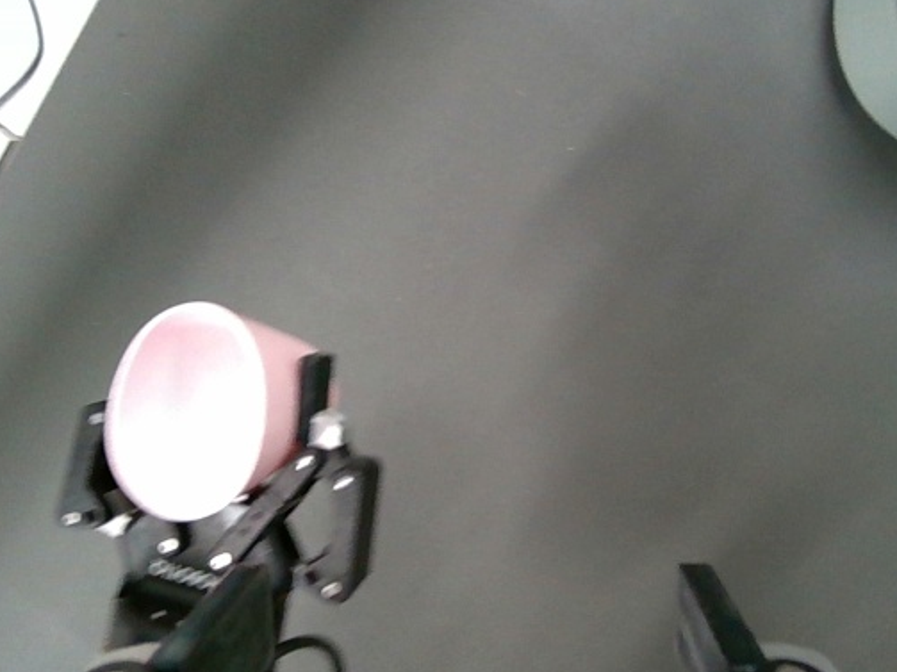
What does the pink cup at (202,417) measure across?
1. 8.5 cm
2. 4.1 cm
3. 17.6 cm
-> 1
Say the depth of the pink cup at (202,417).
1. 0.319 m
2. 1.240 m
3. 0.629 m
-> 1
